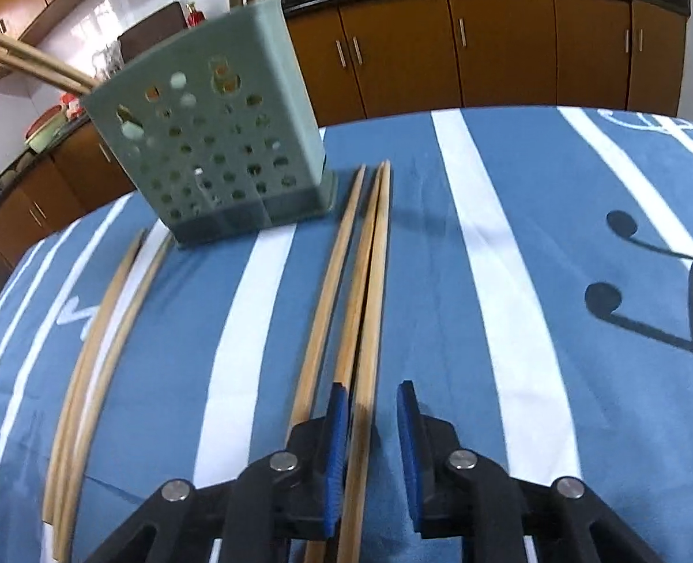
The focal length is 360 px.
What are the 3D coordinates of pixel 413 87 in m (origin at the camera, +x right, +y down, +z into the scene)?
(0.235, -0.733, 1.175)

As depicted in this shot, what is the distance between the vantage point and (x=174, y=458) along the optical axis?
5.47 inches

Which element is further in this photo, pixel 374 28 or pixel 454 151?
pixel 374 28

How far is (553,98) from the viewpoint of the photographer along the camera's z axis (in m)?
1.13

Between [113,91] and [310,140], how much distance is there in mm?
130

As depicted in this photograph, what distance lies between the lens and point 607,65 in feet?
3.13

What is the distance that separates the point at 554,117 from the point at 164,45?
32.1cm

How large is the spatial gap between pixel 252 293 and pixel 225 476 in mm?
103

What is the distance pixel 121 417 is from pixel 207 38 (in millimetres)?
208

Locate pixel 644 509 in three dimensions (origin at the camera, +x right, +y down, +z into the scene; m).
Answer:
(0.106, 0.080, 0.072)

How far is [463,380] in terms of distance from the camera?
13.2 centimetres

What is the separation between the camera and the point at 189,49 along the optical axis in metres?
0.14

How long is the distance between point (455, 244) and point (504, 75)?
131.2 centimetres

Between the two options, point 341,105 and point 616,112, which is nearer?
point 616,112

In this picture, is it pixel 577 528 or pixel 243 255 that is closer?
pixel 577 528

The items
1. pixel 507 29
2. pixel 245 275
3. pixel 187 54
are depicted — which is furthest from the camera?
pixel 507 29

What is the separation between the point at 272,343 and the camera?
0.17 m

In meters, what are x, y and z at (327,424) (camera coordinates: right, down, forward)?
(-0.006, 0.040, 0.095)

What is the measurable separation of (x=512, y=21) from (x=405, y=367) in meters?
1.38

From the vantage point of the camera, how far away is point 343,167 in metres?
0.27

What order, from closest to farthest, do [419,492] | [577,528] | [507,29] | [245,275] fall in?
[577,528], [419,492], [245,275], [507,29]

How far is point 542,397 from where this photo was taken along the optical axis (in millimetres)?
117

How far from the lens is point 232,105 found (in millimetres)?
172
